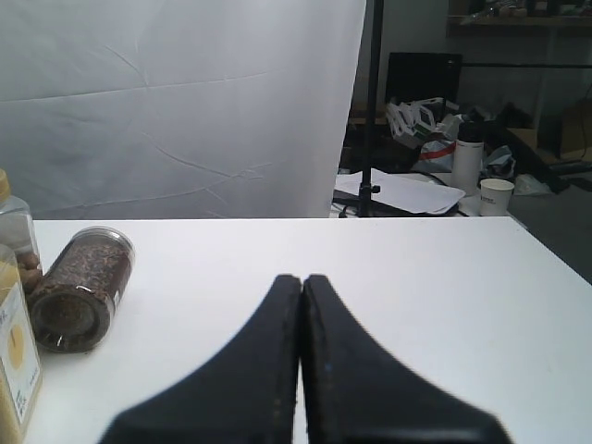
What is the depth value of the point at <199, 195>? Measure in centimeters. No need to be exact.
About 107cm.
Which of the point at <318, 387> and the point at <395, 110> is at the greater distance from the camera?
The point at <395, 110>.
The point at <290, 346> and the point at <211, 69>: which one is nearer to the camera?
The point at <290, 346>.
does the point at <582, 117> sit closer to the lens than the point at <113, 215> does
Yes or no?
No.
How far apart are the point at <582, 117> and the point at <290, 346> in real space, point to point? Measure in centimeters. No need to be exact.
About 394cm.
